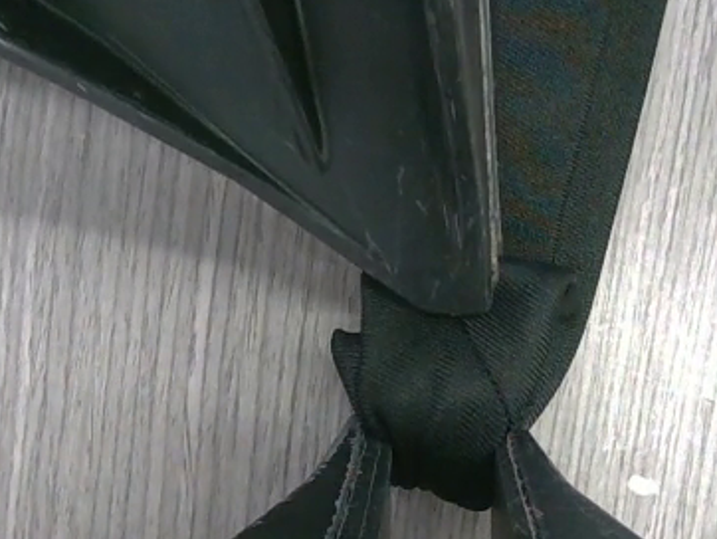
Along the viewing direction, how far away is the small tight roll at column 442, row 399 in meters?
around 0.137 meters
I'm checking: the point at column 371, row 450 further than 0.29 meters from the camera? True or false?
false
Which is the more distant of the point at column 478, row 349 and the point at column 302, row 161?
the point at column 478, row 349
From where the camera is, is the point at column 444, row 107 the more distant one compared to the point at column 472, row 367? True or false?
false
